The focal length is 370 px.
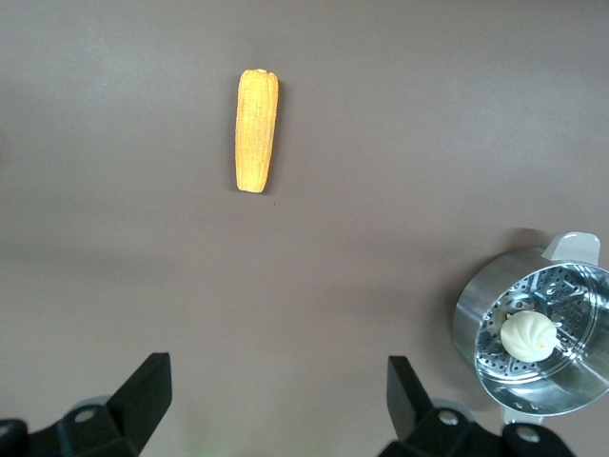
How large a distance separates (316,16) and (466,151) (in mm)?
277

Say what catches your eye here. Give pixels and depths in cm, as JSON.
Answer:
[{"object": "pale bun", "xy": [532, 335], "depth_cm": 55.4}]

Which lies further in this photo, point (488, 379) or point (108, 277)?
point (488, 379)

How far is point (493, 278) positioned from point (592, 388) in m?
0.235

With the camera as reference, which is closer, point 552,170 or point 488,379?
point 552,170

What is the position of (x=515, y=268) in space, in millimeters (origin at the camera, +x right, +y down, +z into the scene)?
(297, 54, 522)

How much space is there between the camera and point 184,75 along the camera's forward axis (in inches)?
19.14

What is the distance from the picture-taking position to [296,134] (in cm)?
51.0

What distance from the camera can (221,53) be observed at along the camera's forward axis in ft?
1.580

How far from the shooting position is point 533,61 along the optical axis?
50.1 centimetres

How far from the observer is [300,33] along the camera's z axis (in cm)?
48.0

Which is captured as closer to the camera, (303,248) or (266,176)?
(266,176)

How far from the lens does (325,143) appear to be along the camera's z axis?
0.515 metres

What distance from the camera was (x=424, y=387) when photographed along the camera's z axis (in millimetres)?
616

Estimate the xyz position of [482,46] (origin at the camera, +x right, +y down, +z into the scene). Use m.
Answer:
(0.238, -0.249, 0.493)

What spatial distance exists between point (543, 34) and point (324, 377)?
1.951ft

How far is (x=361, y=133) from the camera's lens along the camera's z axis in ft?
1.685

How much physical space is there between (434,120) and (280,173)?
229mm
